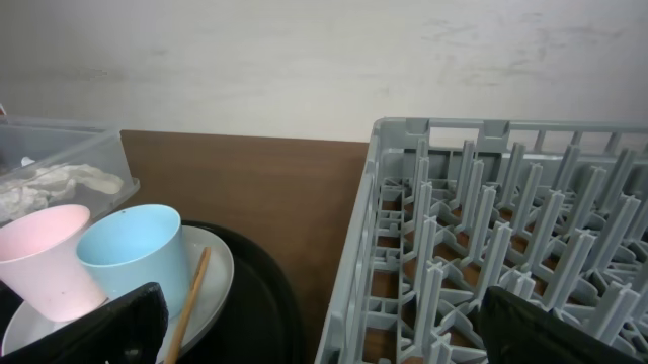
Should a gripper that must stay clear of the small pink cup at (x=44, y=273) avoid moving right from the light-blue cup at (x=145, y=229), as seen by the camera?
no
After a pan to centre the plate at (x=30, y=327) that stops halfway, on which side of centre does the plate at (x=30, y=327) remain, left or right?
left
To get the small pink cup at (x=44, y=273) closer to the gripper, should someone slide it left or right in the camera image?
right
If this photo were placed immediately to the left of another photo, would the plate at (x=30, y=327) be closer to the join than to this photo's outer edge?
no
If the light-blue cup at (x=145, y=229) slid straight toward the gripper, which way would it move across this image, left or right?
right
